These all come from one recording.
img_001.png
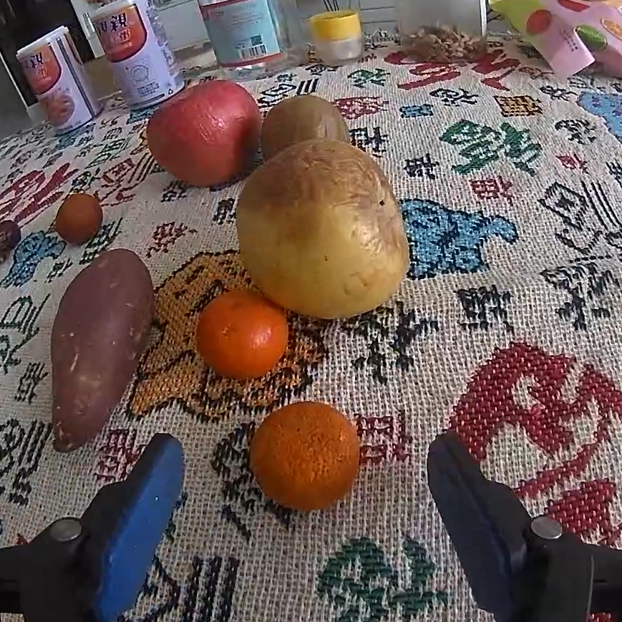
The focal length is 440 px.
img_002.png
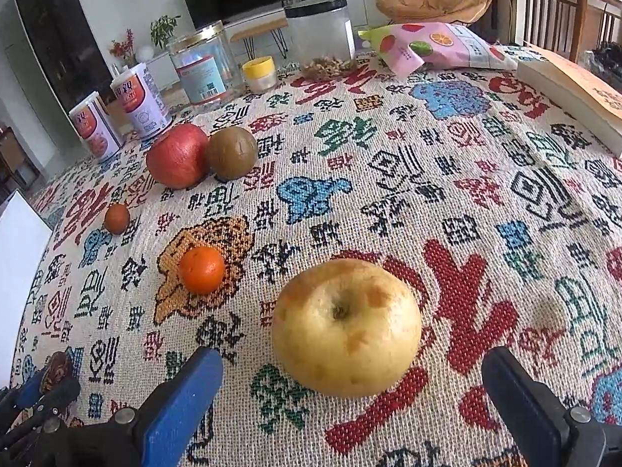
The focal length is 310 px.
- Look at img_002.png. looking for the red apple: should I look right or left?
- left
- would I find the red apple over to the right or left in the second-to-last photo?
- left
